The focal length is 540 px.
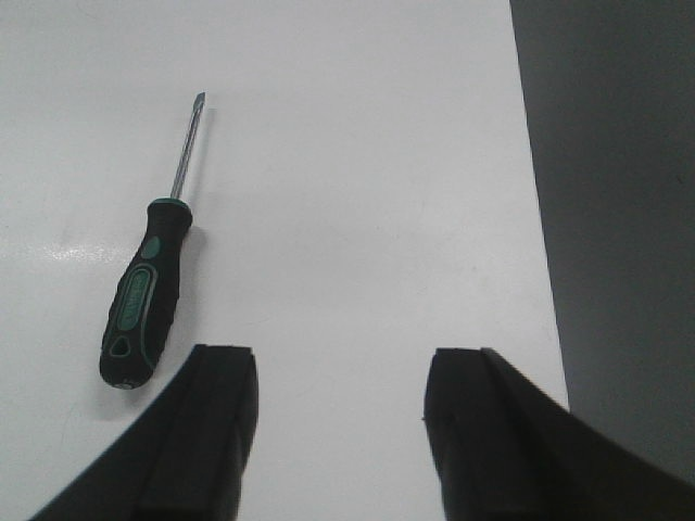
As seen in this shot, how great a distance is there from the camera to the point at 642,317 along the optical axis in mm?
1262

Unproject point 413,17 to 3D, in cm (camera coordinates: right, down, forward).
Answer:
(5.3, -17.9, 43.7)

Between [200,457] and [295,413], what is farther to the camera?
[295,413]

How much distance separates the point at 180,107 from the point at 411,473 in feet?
0.947

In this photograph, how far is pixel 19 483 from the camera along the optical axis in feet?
0.851

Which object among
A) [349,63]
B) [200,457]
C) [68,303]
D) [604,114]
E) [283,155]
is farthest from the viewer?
[604,114]

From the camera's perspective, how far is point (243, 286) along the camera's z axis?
0.314 meters

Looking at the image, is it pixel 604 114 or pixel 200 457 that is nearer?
pixel 200 457

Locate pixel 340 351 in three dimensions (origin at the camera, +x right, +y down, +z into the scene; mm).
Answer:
(-4, 61, 292)

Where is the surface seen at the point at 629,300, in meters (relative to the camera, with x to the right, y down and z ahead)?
(0.664, 0.143, 1.279)

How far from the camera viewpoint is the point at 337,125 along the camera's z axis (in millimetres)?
378

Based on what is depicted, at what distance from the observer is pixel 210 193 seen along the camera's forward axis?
35.0cm

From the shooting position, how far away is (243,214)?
0.340 metres

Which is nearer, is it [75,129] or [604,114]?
[75,129]

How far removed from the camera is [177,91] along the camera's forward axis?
1.311 ft

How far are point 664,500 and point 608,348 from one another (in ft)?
4.286

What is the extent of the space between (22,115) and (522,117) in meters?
0.363

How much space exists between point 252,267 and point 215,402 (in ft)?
0.759

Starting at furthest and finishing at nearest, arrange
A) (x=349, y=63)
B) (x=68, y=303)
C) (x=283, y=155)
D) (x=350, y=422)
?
(x=349, y=63) → (x=283, y=155) → (x=68, y=303) → (x=350, y=422)

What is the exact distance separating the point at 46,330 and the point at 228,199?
12.7cm

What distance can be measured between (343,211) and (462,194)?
7.7 centimetres

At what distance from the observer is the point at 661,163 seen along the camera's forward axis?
4.748 feet

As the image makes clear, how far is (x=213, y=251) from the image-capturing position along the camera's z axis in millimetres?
327
